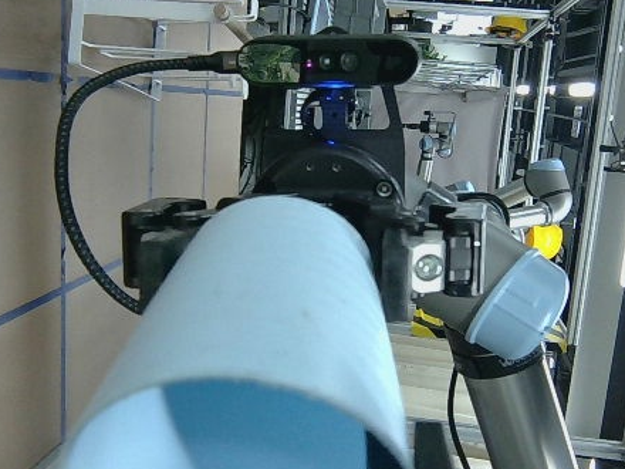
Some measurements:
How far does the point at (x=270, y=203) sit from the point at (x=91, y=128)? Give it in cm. roughly 66.9 cm
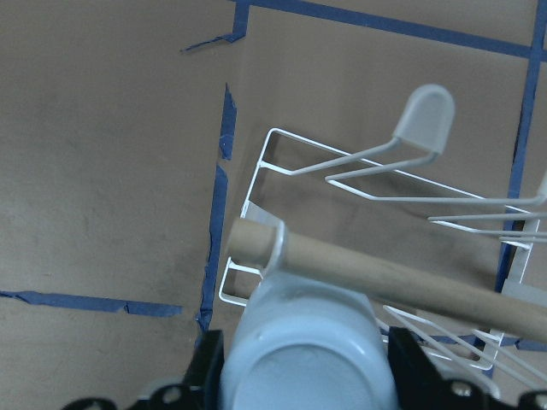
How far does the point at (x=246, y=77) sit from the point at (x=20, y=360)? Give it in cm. roughly 26.5 cm
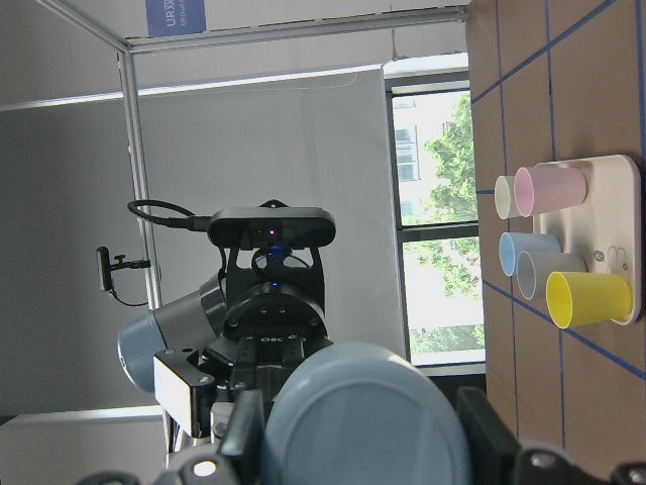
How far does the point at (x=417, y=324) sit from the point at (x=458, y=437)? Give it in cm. roughly 244.5 cm
